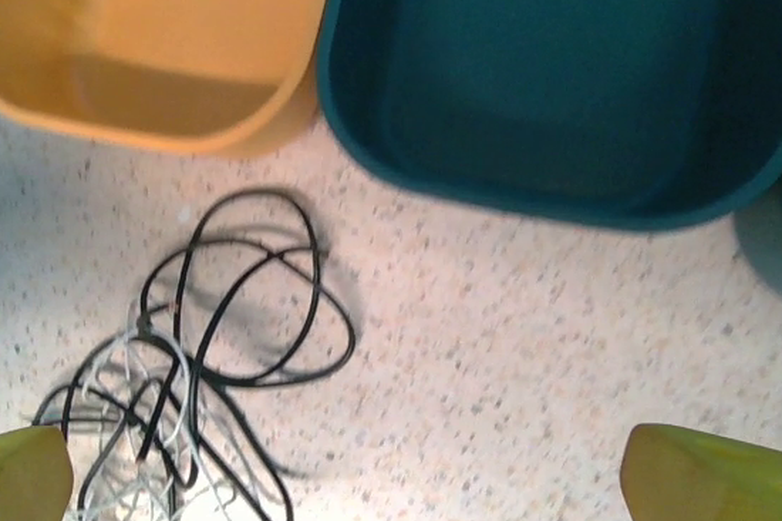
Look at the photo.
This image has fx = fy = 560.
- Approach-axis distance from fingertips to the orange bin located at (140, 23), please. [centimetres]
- 24.9 centimetres.
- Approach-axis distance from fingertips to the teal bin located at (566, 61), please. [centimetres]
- 19.4 centimetres.
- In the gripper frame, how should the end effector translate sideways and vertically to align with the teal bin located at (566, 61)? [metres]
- 0.102 metres to the right / 0.037 metres up.
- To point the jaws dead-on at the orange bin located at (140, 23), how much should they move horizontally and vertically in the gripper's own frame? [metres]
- 0.107 metres to the left / 0.049 metres up.
